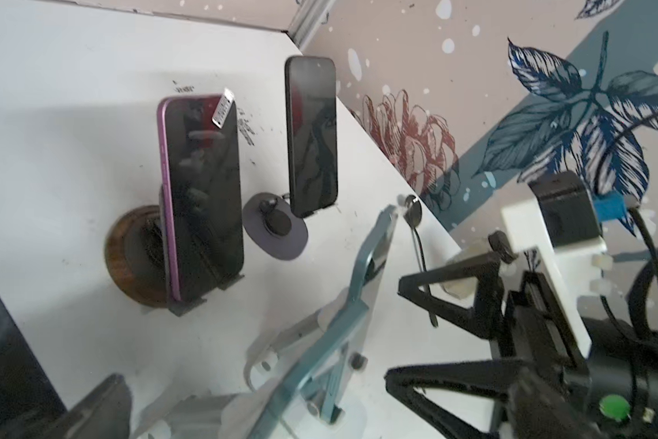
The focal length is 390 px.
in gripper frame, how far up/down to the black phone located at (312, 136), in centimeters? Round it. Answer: 6 down
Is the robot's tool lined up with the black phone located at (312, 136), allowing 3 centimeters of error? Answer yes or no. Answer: No
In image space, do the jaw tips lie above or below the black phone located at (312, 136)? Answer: Below
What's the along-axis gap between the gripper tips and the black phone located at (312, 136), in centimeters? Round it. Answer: 30
